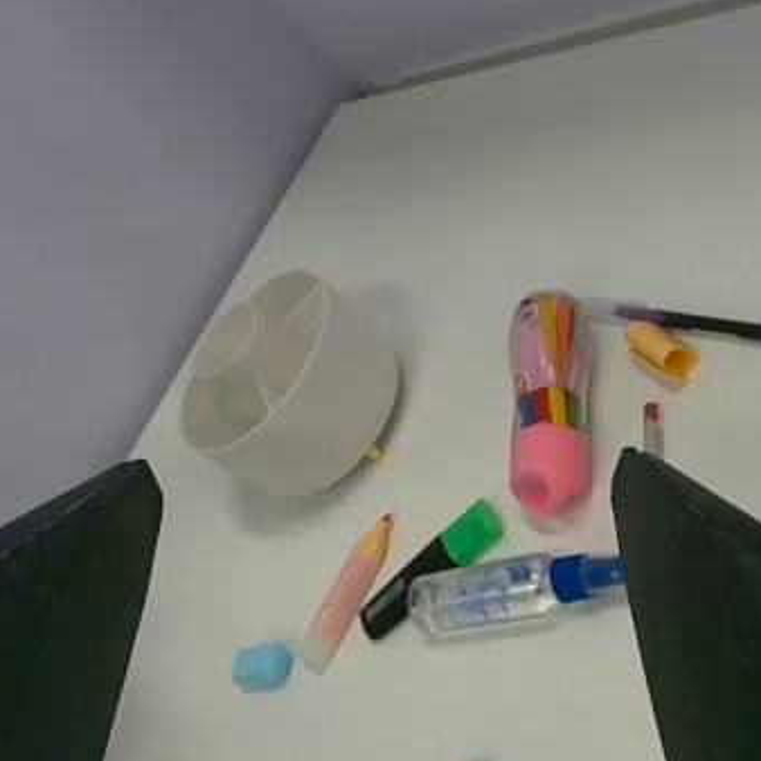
[request] Not the length, the width: how wide is the white divided container?
[reply] 141mm
[request] Distance from the pink marker at <329, 627> to the white divided container at <289, 395>?
[reply] 144mm
[request] In this image, is the cap at <550, 476> narrower than 20mm?
[reply] Nope
[request] which is deeper the cap at <550, 476> or the white divided container
[reply] The white divided container
[request] Estimate depth: the pink marker at <329, 627>.
[reply] 545mm
